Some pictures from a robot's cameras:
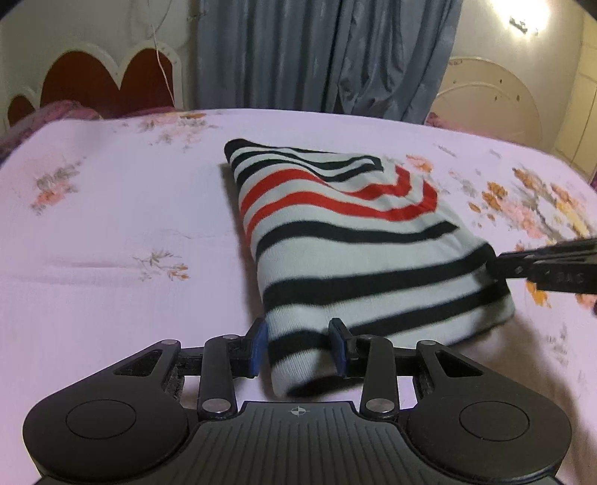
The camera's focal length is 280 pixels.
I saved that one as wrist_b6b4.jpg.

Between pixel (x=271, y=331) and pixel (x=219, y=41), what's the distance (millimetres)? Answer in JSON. {"value_mm": 1565}
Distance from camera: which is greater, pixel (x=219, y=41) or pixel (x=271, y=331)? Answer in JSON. {"value": "pixel (x=219, y=41)"}
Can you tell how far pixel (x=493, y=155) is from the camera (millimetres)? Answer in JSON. {"value_mm": 562}
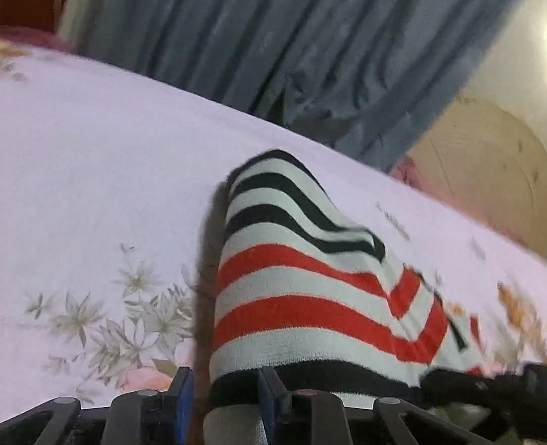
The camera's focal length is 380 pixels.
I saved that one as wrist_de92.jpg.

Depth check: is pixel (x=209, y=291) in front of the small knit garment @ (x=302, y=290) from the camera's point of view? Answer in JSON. {"value": false}
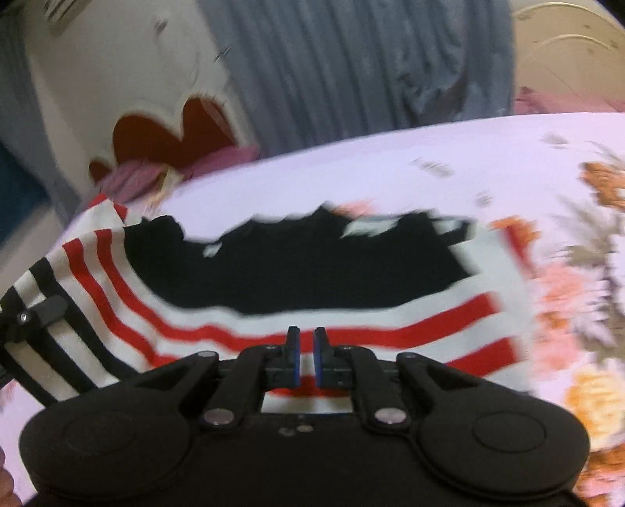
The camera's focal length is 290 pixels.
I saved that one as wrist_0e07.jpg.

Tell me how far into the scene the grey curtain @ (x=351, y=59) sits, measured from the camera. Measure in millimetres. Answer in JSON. {"value_mm": 1109}
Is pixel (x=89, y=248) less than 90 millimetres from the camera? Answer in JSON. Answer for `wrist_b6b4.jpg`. {"value": false}
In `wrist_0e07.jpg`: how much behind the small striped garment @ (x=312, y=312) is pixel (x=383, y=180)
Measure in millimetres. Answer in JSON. {"value_mm": 115}
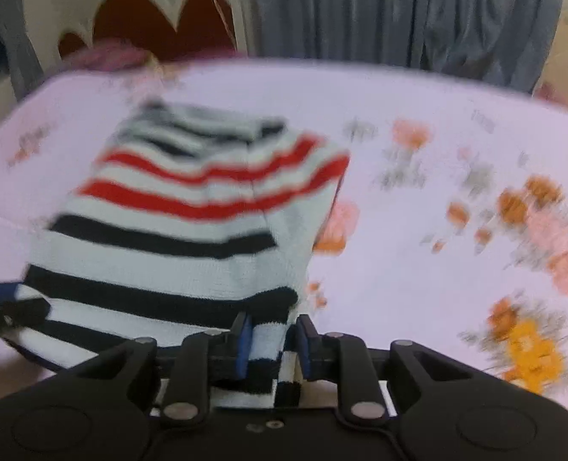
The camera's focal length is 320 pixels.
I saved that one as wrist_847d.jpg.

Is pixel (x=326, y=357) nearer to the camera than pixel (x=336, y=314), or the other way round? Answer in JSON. {"value": "pixel (x=326, y=357)"}
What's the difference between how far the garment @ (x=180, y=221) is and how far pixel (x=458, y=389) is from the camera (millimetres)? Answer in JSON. {"value_mm": 133}
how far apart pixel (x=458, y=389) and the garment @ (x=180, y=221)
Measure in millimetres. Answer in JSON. {"value_mm": 175}
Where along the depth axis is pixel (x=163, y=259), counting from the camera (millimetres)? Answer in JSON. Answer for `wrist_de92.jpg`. {"value_mm": 224}
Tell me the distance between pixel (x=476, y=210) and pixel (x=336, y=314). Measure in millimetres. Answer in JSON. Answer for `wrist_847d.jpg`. {"value_mm": 147}
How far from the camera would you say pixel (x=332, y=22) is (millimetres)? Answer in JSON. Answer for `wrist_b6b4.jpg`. {"value_mm": 1107}
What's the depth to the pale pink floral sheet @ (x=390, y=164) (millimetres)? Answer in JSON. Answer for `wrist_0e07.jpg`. {"value_mm": 367}
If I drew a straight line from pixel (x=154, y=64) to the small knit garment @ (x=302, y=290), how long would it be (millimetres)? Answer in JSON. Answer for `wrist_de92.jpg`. {"value_mm": 1406}
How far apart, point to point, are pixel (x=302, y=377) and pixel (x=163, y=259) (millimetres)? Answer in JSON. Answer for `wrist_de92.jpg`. {"value_mm": 120}
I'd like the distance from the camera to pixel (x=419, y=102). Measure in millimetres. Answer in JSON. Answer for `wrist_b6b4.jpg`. {"value_mm": 1366}
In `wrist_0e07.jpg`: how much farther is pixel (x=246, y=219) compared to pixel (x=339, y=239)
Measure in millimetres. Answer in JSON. {"value_mm": 84}
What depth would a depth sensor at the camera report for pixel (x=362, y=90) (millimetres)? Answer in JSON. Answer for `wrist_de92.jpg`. {"value_mm": 1383}
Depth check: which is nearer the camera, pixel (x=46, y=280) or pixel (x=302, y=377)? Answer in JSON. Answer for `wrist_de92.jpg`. {"value": "pixel (x=302, y=377)"}
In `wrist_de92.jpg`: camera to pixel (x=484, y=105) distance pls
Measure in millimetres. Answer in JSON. {"value_mm": 1622}
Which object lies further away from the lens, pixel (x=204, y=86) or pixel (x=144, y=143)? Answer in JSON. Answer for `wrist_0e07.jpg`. {"value": "pixel (x=144, y=143)"}
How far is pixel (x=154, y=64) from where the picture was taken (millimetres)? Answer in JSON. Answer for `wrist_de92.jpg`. {"value_mm": 1341}
